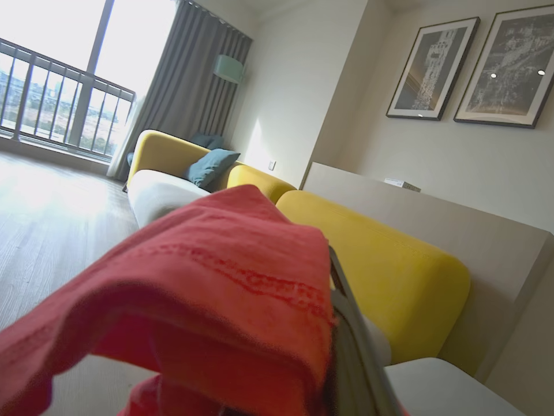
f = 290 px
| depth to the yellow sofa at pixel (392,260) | 3.2 feet |
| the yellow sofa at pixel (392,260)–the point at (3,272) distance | 4.9 feet |
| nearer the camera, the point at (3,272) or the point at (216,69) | the point at (3,272) |
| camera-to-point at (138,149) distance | 8.3 feet |
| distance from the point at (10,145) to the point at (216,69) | 6.7 feet |
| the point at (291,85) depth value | 8.0 feet |
